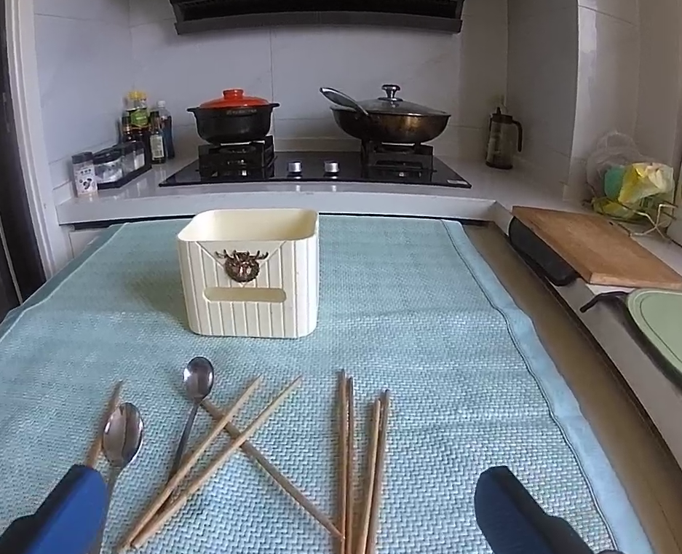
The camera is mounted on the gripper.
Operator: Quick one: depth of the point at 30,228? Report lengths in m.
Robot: Approximately 0.882m
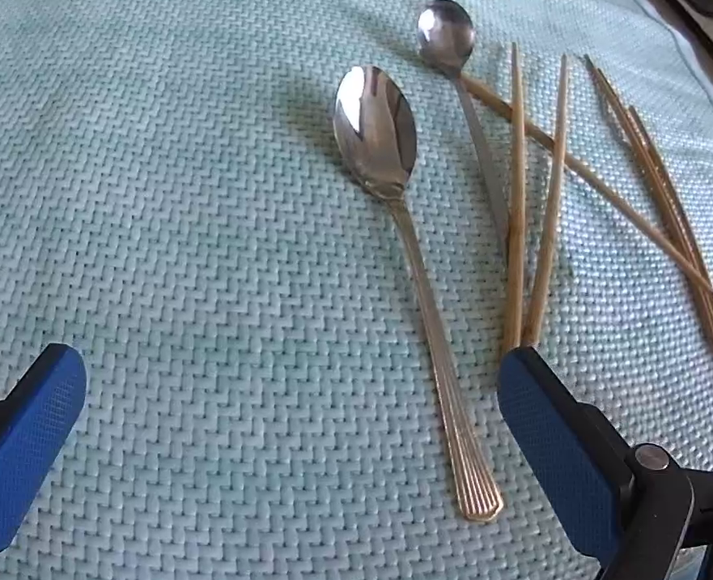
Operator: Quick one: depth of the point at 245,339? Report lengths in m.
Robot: Approximately 0.173m
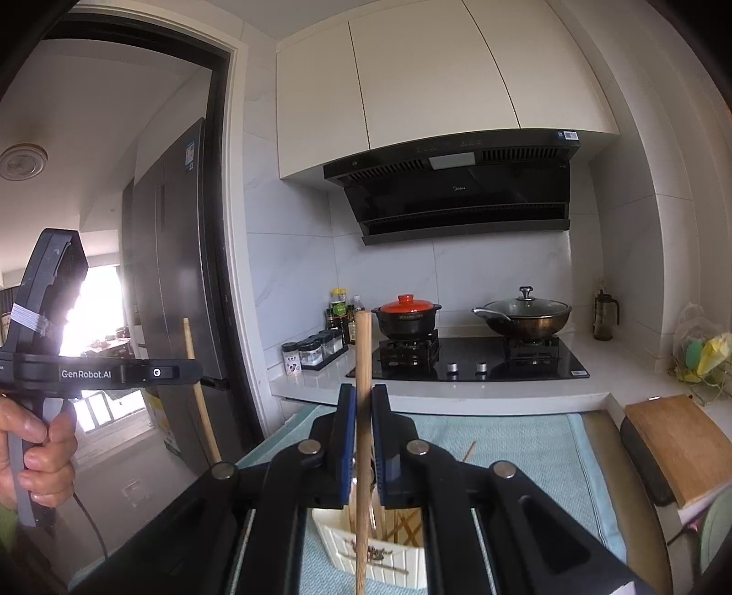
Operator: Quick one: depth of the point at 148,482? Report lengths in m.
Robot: Approximately 1.300m
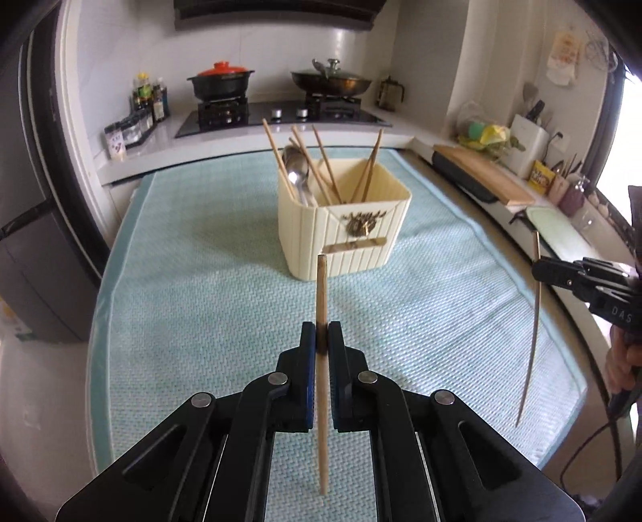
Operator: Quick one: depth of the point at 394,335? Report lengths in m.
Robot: Approximately 0.303m
